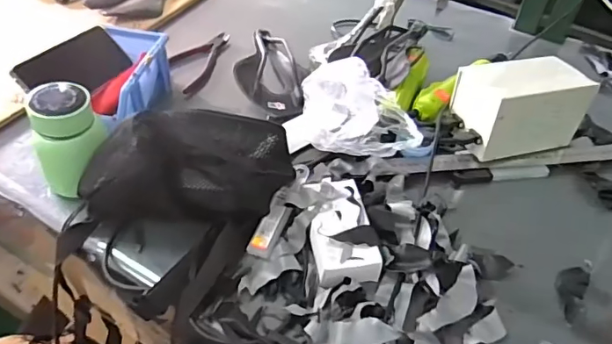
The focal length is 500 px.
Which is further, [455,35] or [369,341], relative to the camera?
[455,35]

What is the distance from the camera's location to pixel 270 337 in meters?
0.472

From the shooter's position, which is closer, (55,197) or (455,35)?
(55,197)

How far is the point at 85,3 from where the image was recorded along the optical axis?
2.896ft

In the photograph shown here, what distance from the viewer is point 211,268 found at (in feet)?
1.644

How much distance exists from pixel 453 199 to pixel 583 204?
166 millimetres

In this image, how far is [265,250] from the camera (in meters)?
0.538

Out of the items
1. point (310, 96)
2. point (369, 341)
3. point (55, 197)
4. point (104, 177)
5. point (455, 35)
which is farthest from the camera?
point (455, 35)

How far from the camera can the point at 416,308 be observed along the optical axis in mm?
513

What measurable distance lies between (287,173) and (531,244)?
29.8 centimetres

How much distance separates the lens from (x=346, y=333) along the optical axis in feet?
1.524

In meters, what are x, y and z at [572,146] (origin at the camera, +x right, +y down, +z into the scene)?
(0.370, -0.036, 0.691)

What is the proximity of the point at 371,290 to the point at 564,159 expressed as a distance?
345 mm

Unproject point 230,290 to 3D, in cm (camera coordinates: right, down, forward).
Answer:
(-7.7, 12.2, 50.9)

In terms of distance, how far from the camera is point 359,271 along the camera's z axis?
1.697 ft

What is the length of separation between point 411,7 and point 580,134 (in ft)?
1.316

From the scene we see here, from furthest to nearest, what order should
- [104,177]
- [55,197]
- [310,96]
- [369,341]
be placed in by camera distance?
[310,96], [55,197], [104,177], [369,341]

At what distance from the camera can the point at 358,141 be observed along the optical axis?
1.925 ft

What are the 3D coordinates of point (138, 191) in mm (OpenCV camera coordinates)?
(-171, 20, 507)

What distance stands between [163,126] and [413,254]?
0.974 feet

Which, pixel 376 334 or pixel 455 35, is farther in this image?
pixel 455 35

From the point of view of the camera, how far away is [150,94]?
2.303 feet

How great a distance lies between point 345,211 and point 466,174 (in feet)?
0.604
